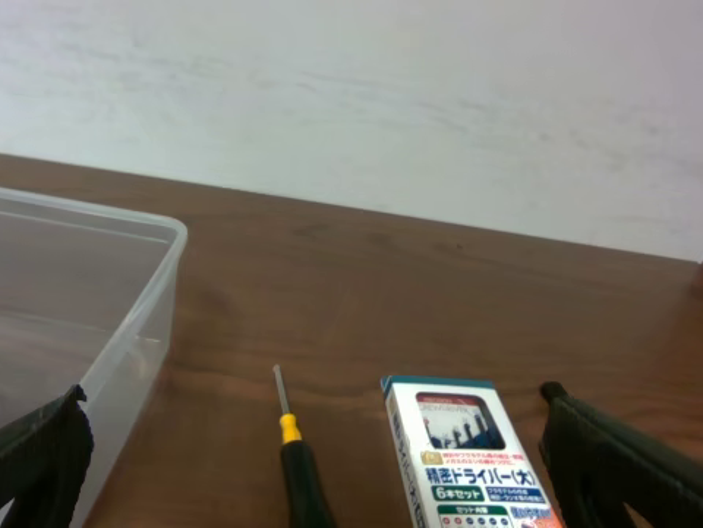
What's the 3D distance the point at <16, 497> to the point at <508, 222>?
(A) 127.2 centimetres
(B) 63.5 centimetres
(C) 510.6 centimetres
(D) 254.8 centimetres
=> B
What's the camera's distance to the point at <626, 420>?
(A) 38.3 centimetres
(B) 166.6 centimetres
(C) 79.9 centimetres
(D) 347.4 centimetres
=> A
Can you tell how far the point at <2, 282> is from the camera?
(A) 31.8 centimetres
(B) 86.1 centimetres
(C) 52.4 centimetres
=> A
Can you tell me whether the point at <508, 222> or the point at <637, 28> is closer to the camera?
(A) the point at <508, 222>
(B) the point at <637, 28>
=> B
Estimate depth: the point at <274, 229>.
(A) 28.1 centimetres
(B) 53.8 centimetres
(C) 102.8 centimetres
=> B
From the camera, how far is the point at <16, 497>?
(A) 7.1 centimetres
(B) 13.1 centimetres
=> A
